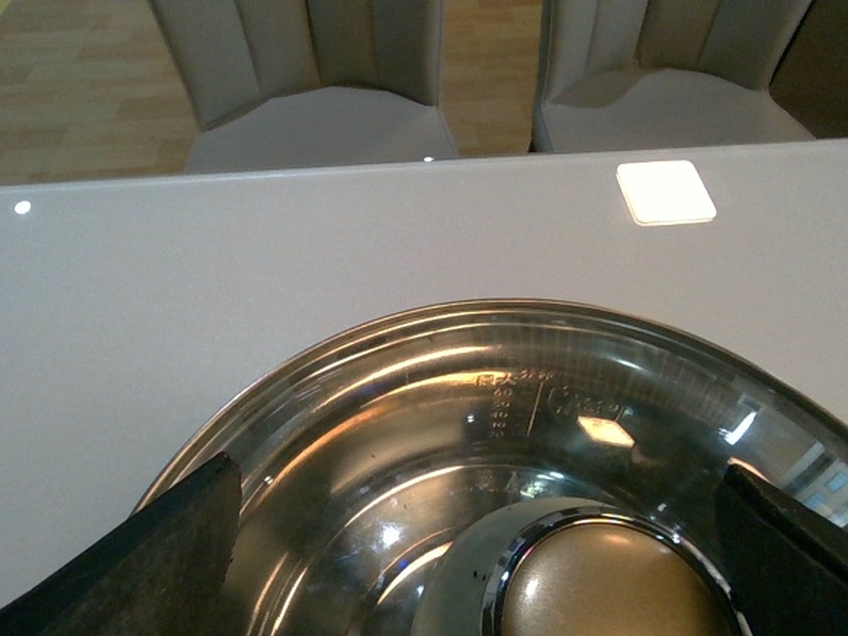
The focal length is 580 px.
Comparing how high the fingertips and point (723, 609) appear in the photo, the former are higher.
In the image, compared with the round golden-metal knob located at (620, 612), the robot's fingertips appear higher.
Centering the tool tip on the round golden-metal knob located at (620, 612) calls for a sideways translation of 2 cm to the right.
